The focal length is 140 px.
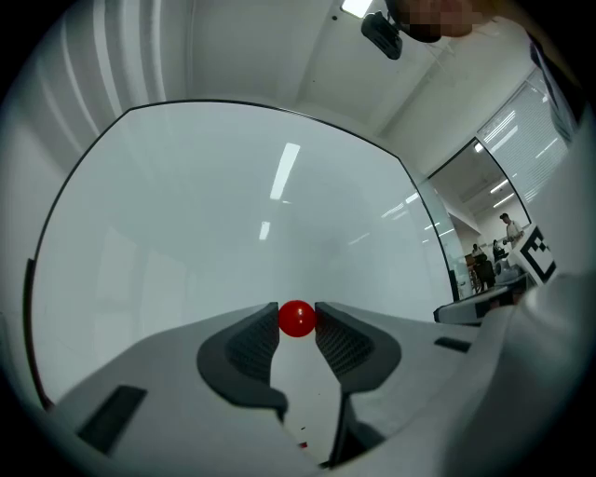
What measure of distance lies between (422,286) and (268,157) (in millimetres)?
473

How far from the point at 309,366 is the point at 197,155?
0.405 meters

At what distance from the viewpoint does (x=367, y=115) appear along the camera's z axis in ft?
5.847

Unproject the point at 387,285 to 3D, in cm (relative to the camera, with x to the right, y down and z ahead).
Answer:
(17.5, 9.6, 23.9)

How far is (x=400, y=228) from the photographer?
32.5 centimetres

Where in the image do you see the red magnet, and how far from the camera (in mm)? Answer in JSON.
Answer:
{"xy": [296, 319], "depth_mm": 95}

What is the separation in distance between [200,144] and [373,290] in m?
0.449

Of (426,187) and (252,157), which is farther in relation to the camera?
(426,187)

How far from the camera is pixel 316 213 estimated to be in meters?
0.249

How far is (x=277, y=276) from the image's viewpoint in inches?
7.36

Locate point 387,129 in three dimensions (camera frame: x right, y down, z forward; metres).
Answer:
(1.615, -1.917, 1.915)

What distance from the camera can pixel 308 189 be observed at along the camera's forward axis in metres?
0.268

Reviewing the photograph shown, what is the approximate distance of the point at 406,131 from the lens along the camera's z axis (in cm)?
166.3

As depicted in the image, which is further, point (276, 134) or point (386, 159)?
point (386, 159)

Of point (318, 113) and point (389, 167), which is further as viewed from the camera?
point (318, 113)

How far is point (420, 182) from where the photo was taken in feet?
4.500

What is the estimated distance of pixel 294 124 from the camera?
0.368 meters

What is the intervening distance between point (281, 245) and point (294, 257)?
2.6 cm
